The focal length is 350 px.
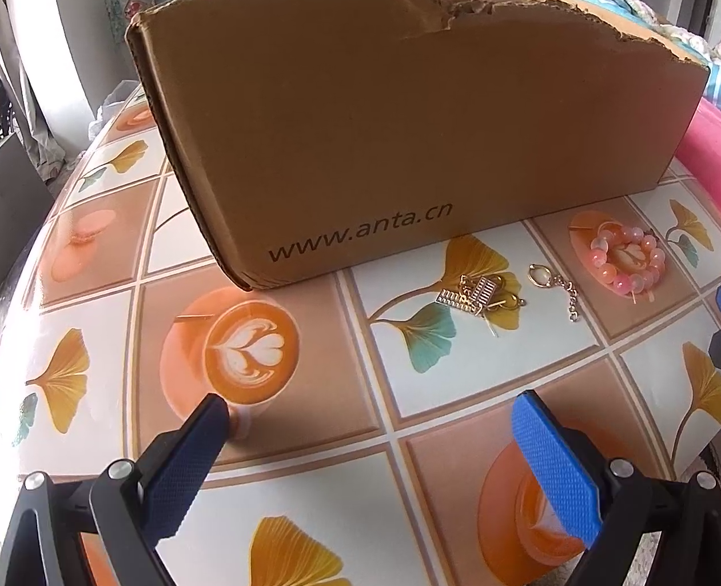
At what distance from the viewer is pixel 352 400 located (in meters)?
0.118

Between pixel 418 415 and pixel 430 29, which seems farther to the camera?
pixel 418 415

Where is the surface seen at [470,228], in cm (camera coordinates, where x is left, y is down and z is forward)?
(-5.1, -3.0, 15.7)

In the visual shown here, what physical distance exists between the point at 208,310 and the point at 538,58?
162mm

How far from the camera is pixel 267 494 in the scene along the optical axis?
0.326ft

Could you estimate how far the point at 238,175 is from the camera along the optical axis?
0.096 meters

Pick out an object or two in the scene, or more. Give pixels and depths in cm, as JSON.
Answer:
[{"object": "cardboard box", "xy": [414, 126], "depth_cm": 10.2}, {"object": "worktop", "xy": [311, 509], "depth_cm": 9.7}]

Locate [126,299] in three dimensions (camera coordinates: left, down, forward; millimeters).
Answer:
(117, 2, 148)

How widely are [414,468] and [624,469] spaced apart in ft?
0.217

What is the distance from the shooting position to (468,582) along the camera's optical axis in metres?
0.079

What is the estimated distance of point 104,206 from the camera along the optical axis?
0.639ft

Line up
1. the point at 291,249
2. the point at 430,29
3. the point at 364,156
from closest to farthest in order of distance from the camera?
the point at 430,29, the point at 364,156, the point at 291,249

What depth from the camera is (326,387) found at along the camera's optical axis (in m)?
0.122

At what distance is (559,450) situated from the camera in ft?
0.239

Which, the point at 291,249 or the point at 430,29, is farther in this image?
the point at 291,249

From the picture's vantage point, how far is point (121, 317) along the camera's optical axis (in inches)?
5.57

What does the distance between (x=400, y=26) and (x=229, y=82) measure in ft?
0.152

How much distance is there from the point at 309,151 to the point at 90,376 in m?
0.138
